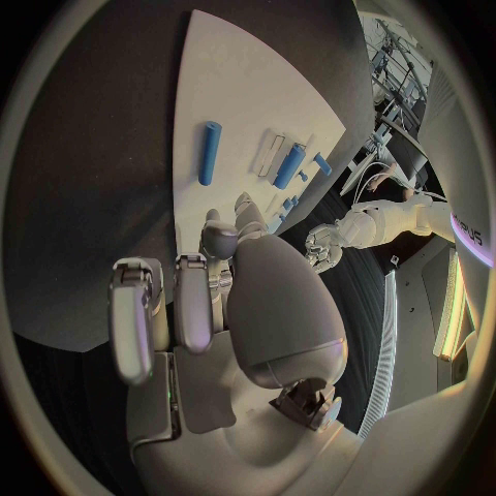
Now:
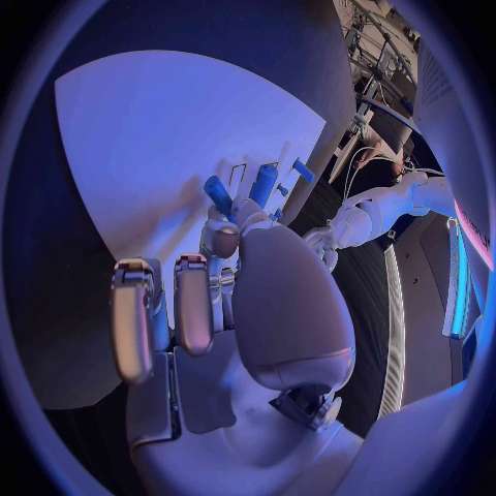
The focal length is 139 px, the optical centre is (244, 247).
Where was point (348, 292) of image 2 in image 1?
[345, 304]
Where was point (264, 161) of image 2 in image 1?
[296, 140]
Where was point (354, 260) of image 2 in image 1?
[355, 276]
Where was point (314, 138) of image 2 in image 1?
[334, 141]
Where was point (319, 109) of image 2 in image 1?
[342, 116]
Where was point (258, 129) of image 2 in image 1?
[296, 116]
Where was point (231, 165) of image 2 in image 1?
[275, 134]
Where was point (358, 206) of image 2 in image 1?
[365, 211]
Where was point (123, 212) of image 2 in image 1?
[197, 132]
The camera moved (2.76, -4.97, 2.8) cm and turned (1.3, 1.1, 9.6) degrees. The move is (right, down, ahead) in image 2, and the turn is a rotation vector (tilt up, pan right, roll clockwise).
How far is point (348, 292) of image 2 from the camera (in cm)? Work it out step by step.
Match in image 1: (345, 304)
Lens distortion: too large to triangulate
Depth by eye ≈ 113.5 cm
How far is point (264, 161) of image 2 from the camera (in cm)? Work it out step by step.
Match in image 1: (296, 140)
Lens distortion: too large to triangulate
Depth by eye ≈ 14.0 cm
